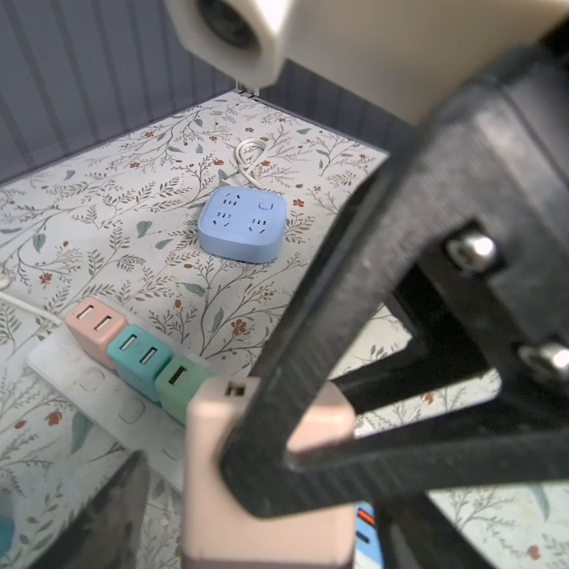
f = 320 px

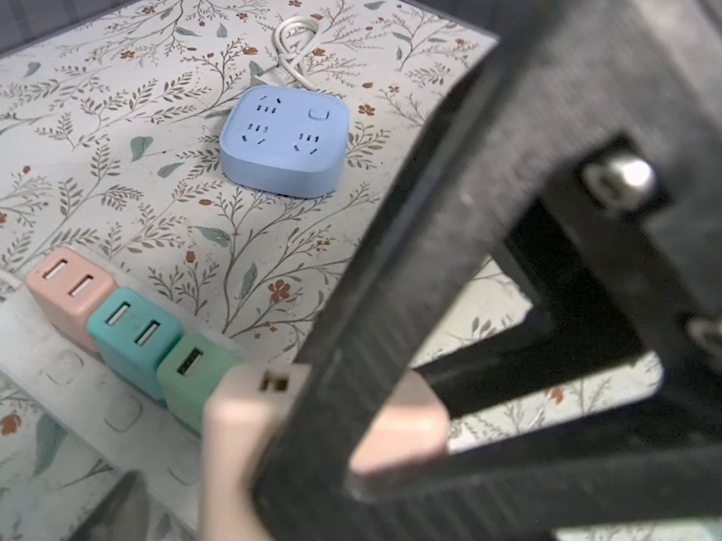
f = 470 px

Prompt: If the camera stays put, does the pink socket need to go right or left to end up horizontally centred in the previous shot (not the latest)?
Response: right

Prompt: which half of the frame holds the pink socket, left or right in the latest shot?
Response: left

